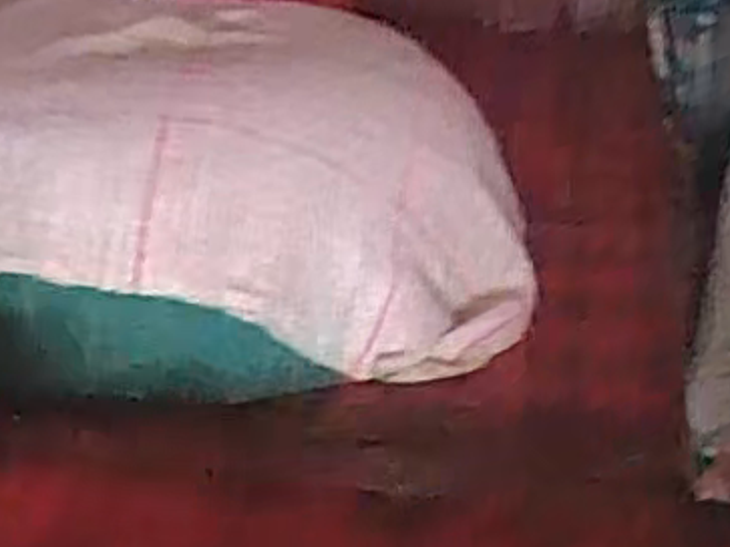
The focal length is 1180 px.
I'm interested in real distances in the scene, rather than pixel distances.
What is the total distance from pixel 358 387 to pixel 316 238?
3.51 inches

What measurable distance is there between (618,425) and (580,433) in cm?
2.5

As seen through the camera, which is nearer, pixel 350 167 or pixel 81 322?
pixel 81 322

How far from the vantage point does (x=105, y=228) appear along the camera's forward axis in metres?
0.64

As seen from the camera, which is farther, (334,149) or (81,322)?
(334,149)

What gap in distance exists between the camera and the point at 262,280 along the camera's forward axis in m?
0.65

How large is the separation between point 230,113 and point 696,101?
0.72 meters

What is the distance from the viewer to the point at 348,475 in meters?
0.57

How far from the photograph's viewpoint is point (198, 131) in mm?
680

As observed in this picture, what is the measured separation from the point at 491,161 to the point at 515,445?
0.26m

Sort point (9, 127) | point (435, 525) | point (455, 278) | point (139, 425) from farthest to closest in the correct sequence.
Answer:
point (455, 278)
point (9, 127)
point (139, 425)
point (435, 525)

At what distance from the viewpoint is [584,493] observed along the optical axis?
581mm

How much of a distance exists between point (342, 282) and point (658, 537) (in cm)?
23.3

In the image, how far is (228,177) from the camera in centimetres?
66.7

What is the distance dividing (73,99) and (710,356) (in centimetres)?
74.1

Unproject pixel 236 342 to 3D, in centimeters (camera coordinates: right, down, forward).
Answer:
(-7.2, 3.8, 65.1)

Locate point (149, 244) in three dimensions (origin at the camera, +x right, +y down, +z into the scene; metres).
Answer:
(-0.118, -0.016, 0.642)

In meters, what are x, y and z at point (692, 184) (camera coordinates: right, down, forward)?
(0.342, -0.092, 1.279)

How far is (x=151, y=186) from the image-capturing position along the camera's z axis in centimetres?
65.0

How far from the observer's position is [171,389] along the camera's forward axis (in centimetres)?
65.4

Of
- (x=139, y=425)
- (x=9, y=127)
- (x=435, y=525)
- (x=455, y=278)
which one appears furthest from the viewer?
(x=455, y=278)

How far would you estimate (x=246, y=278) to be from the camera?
649 millimetres

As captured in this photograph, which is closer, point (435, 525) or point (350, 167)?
point (435, 525)
